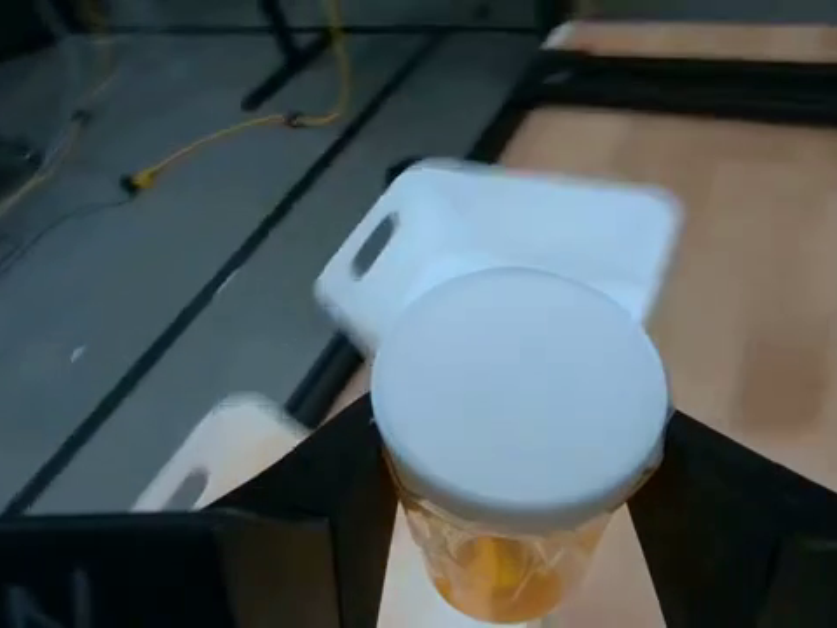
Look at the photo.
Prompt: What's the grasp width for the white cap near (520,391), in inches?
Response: 1.7 inches

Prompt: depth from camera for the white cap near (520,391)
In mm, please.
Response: 84 millimeters

